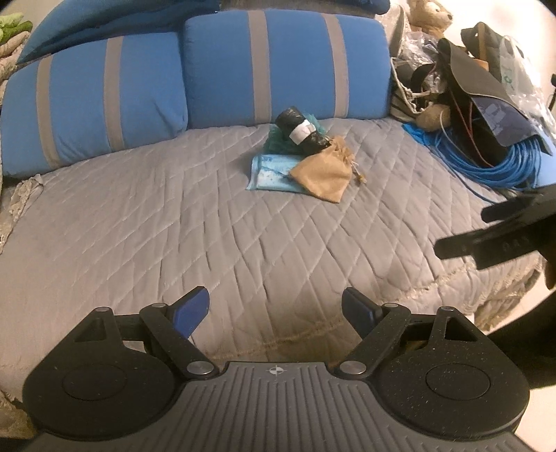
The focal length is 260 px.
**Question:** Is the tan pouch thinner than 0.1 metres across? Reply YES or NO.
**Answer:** YES

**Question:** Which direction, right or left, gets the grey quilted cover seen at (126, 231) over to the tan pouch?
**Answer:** right

